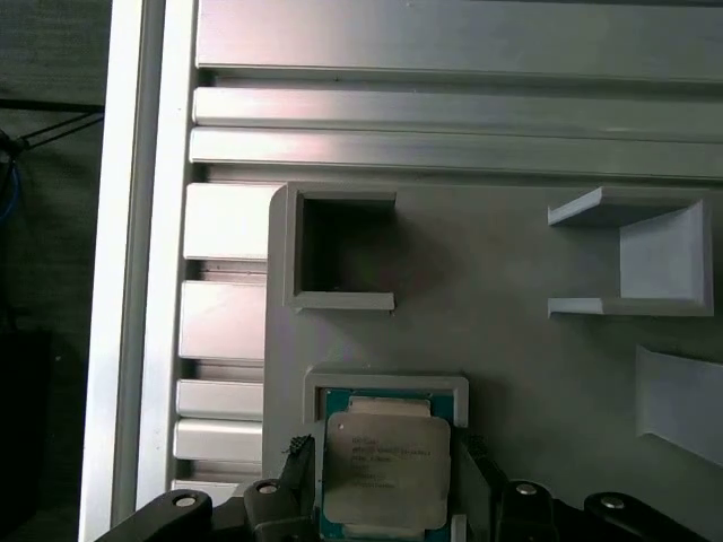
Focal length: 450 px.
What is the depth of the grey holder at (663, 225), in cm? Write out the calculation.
True span ≈ 3.7 cm
Edges: (630, 190), (630, 314)
Apparent span = 314 - 190 = 124 px
Depth = focal length · true span / apparent span = 450 · 3.7 / 124 = 13.4 cm
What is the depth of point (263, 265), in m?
0.183
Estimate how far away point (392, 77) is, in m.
0.183
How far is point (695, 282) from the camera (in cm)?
13.2
